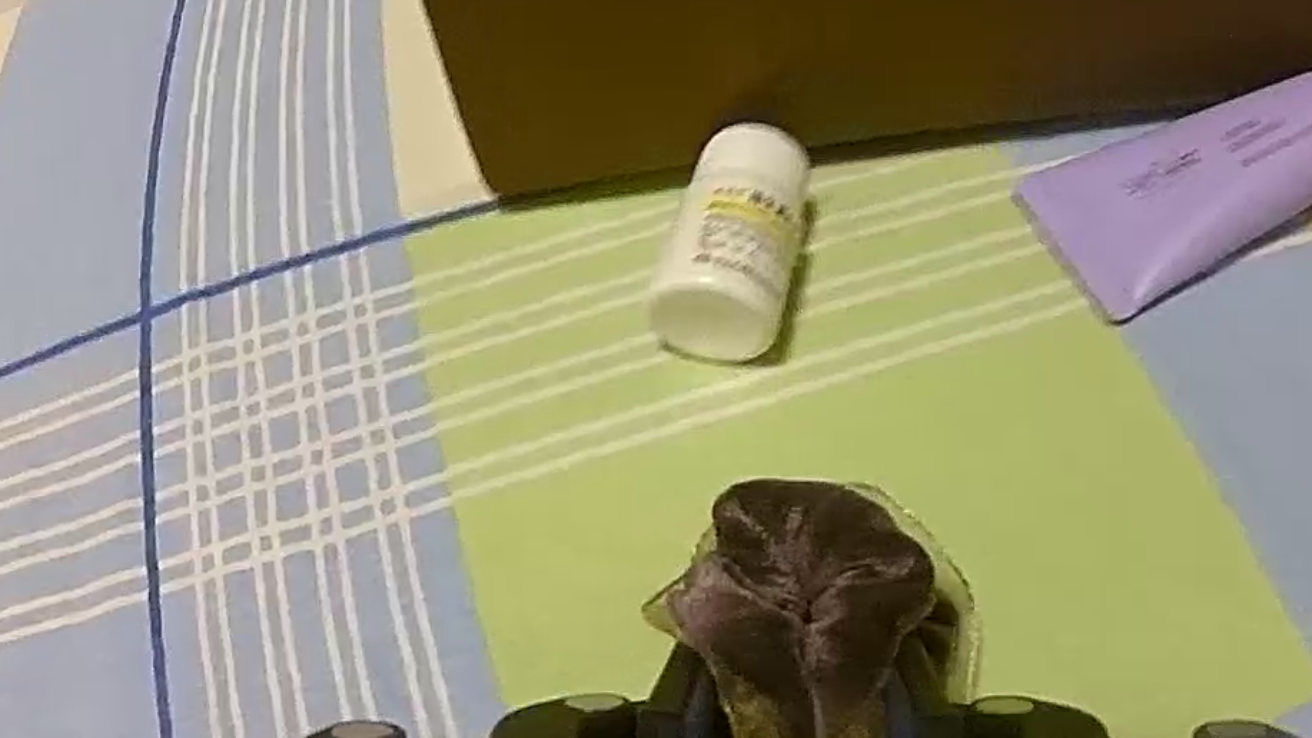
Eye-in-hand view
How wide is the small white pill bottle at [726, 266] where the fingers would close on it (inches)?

1 inch

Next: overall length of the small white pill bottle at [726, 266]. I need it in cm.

5 centimeters

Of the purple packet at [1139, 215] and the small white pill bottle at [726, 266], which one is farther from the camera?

the purple packet

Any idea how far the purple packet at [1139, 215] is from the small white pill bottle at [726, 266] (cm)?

10 centimeters

